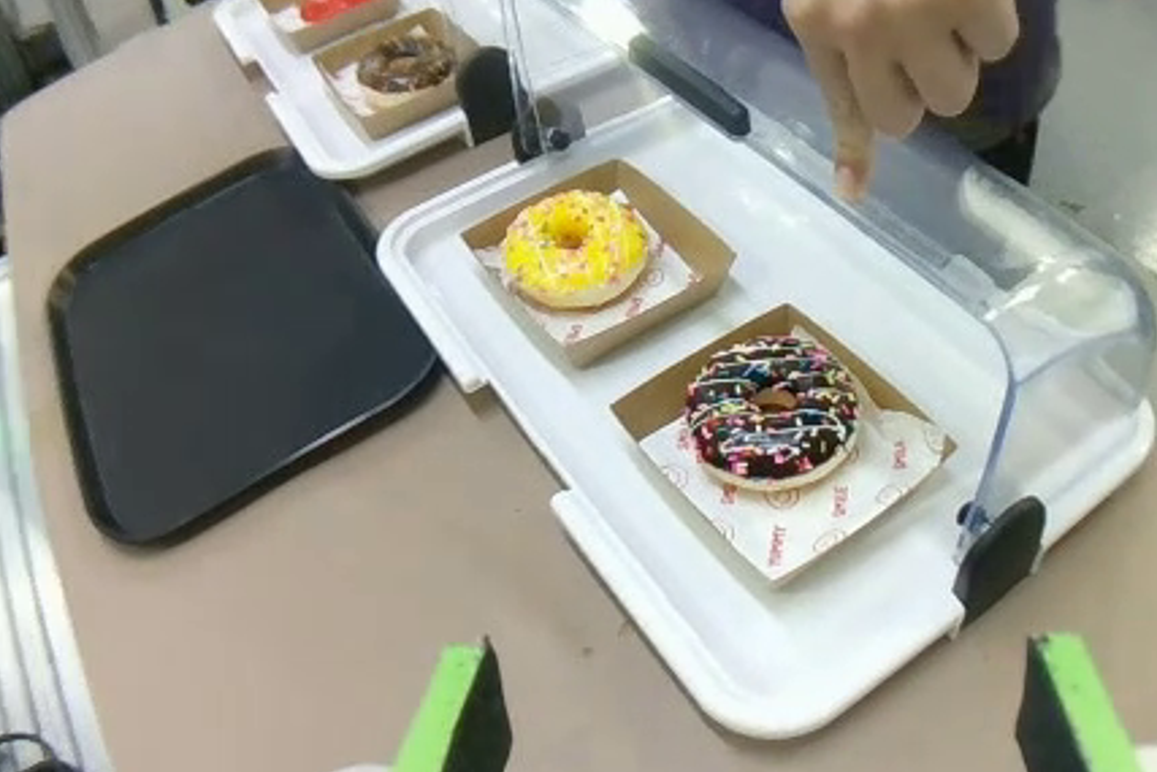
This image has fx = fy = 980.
> With the camera turning leftward, would whatever is at the centre of the current view leave the shot earlier or later than the donut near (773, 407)?
later
> If the robot turned its wrist camera as little as possible so that the black tray near (231, 337) ended up dead centre, would it turn left or right?
left
